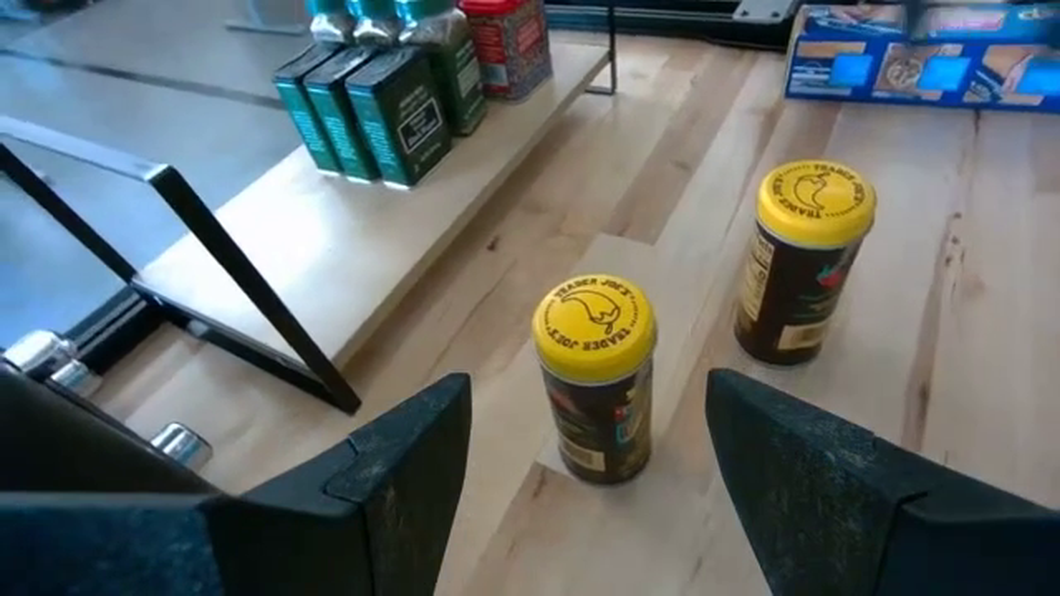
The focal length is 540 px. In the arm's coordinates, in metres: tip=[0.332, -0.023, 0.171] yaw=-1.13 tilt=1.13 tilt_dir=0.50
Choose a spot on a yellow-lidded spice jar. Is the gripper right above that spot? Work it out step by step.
Yellow-lidded spice jar: at (593, 317)
Going straight down, the gripper lands: below the picture
Offset right in the picture ≈ 0.005 m
Offset up in the picture ≈ 0.079 m
Picture right, in the arm's axes = (cos(yaw), sin(yaw)) = (cos(-1.13), sin(-1.13)) = (0.427, -0.904)
Picture up, in the arm's axes = (-sin(yaw), cos(yaw)) = (0.904, 0.427)
Move = offset right * picture right + offset up * picture up = 0.005 * (0.427, -0.904) + 0.079 * (0.904, 0.427) = (0.074, 0.029) m
Target = tip + move = (0.332, -0.023) + (0.074, 0.029) = (0.406, 0.006) m
Distance to move = sqrt(0.074^2 + 0.029^2) = 0.079 m
Lined up (within 0.02 m)? 0.079 >= 0.02, so no
